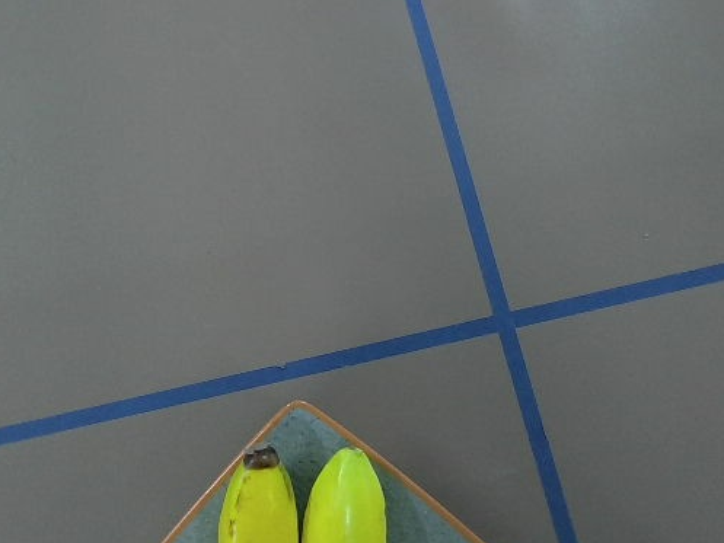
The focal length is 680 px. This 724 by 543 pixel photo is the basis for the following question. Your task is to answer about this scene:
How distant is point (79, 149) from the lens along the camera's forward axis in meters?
0.436

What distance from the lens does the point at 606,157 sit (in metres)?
0.427

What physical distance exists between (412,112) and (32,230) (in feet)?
0.840

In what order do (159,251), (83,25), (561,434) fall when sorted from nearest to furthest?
(561,434) → (159,251) → (83,25)

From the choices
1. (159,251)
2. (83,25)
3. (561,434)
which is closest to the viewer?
(561,434)

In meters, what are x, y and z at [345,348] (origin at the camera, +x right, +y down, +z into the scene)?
(-0.010, 0.046, 0.406)

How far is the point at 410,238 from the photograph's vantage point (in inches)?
16.51

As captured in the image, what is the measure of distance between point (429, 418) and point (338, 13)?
271 millimetres

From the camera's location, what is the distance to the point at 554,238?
0.417 meters

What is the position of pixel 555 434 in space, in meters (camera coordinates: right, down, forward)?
(0.110, 0.093, 0.393)

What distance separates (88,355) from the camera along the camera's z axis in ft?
1.337

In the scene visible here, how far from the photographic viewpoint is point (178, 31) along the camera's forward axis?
17.83 inches

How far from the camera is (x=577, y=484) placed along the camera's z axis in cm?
38.8

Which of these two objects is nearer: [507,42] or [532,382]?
[532,382]

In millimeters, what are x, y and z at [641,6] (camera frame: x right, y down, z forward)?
(184, -175, 449)

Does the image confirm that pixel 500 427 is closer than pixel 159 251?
Yes

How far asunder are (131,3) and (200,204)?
157mm

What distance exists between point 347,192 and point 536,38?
162 millimetres

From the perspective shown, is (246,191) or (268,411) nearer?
(268,411)

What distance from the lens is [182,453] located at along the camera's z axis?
0.395 m

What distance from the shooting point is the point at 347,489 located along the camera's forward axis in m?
0.312

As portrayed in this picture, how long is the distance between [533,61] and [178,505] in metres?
0.352

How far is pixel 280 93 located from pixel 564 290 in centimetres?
21.9
